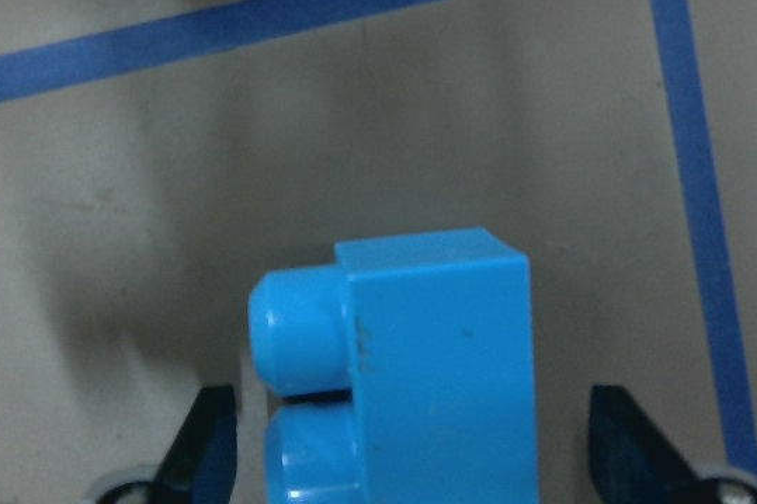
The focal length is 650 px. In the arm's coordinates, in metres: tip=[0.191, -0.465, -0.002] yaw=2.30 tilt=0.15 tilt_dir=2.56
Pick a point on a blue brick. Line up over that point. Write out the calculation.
Blue brick: pixel (407, 376)
Going straight down, the gripper lands at: (418, 403)
Gap right in the picture ≈ -0.008 m
Gap up in the picture ≈ 0.018 m
Picture right, in the arm's axes = (cos(yaw), sin(yaw)) = (cos(2.30), sin(2.30)) = (-0.666, 0.746)
Picture up, in the arm's axes = (-sin(yaw), cos(yaw)) = (-0.746, -0.666)
Move = gap right · picture right + gap up · picture up = -0.008 · (-0.666, 0.746) + 0.018 · (-0.746, -0.666) = (-0.008, -0.018) m
New position = tip + move = (0.191, -0.465) + (-0.008, -0.018) = (0.183, -0.483) m
Distance to move = √((-0.008)² + (-0.018)²) = 0.01970 m
Lined up to begin with (within 0.02 m)? 0.01970 < 0.02, so yes
